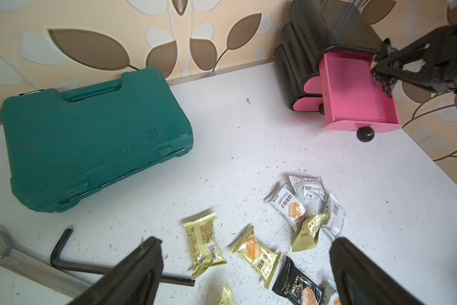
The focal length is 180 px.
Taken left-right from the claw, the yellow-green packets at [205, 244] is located 6 centimeters to the left.
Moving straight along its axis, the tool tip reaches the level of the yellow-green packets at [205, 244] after 12 centimeters.
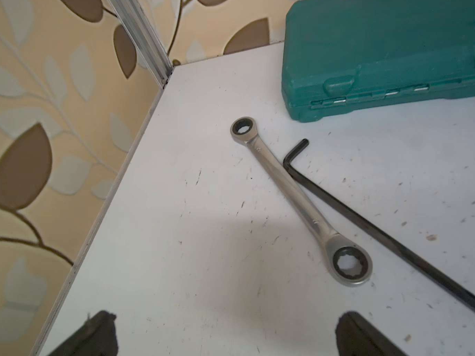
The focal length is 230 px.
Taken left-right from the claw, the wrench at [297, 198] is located 7 centimeters to the right.
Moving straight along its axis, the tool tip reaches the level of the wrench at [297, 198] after 15 centimeters.
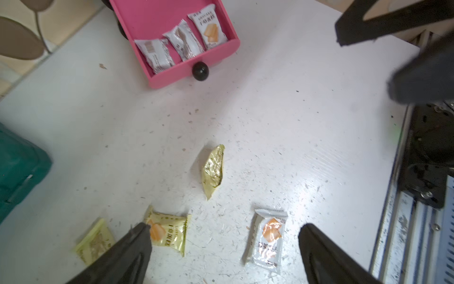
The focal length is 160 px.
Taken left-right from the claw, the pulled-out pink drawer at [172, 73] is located 9 centimeters to the left.
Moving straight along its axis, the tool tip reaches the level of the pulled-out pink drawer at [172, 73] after 23 centimeters.
